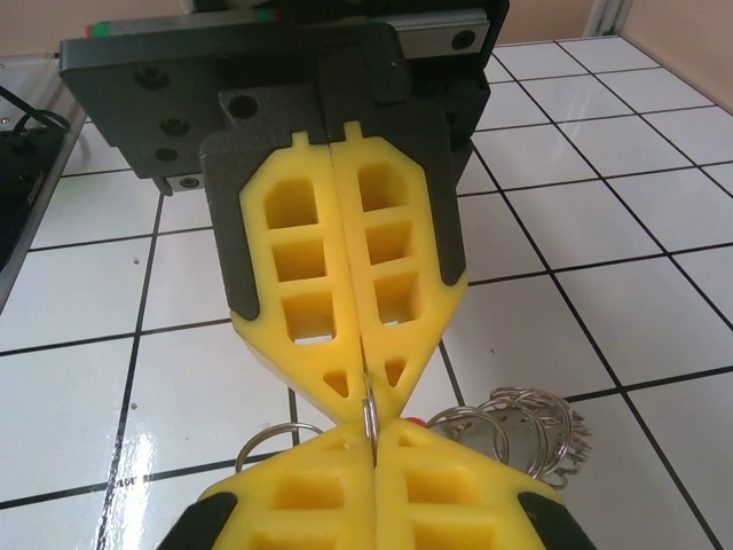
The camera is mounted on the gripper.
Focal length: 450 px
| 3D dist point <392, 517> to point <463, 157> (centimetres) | 12 |
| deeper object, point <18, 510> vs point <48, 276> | point <48, 276> |
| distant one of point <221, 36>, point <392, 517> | point <221, 36> |
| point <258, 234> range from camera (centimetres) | 9 |
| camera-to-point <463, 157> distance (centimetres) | 15 |
